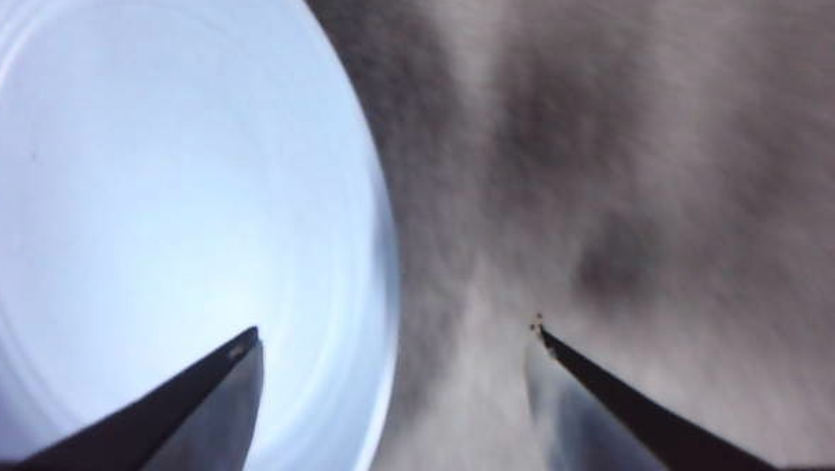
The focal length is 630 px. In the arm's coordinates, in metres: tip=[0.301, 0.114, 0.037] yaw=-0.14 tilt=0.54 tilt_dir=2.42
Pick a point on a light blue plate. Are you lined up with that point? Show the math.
Light blue plate: pixel (130, 195)
Spot straight below the gripper: (447, 314)
Gap right in the image ≈ -0.100 m
Gap up in the image ≈ 0.026 m
Image right, in the arm's axes = (cos(yaw), sin(yaw)) = (cos(-0.14), sin(-0.14)) = (0.990, -0.140)
Image up, in the arm's axes = (-sin(yaw), cos(yaw)) = (0.140, 0.990)
Move = gap right * image right + gap up * image up = -0.100 * (0.990, -0.140) + 0.026 * (0.140, 0.990) = (-0.095, 0.040) m
Target = tip + move = (0.301, 0.114) + (-0.095, 0.040) = (0.206, 0.154) m
Length of the move = sqrt((-0.095)^2 + 0.040^2) = 0.103 m
Lined up (within 0.02 m)? 0.103 >= 0.02, so no
